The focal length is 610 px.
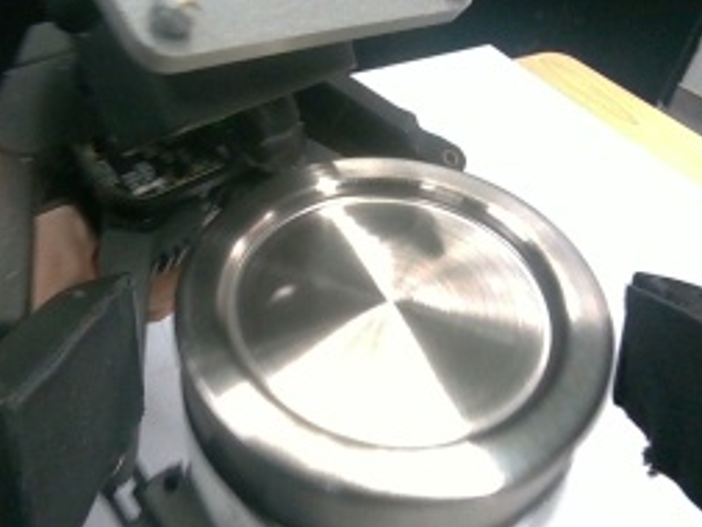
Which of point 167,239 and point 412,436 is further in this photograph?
point 167,239

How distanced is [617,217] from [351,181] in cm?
38.0

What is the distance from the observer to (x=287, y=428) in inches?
2.76

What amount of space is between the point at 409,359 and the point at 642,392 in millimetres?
35

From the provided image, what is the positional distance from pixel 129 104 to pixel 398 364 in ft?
0.206

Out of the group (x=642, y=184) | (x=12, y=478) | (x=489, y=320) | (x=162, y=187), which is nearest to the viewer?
(x=12, y=478)

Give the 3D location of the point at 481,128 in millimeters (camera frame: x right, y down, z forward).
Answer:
(105, -109, 496)

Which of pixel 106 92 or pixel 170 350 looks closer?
pixel 106 92

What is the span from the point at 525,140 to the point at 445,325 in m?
0.441

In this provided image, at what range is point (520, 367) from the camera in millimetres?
78

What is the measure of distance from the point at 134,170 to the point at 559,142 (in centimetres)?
43.4

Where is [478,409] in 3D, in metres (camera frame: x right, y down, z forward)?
(0.015, 0.018, 0.073)

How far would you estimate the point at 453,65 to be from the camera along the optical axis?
570 millimetres

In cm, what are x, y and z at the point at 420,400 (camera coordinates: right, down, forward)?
(0.8, 1.7, 7.4)

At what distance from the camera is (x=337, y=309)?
3.25 inches

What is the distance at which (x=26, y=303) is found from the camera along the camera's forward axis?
0.102 m

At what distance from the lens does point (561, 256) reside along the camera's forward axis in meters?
0.090

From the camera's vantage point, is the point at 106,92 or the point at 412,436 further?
the point at 106,92

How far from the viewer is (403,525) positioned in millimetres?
75

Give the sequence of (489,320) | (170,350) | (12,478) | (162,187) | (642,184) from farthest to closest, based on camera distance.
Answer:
(642,184), (170,350), (162,187), (489,320), (12,478)

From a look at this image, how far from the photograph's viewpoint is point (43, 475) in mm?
62

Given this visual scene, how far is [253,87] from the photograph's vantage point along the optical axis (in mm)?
102
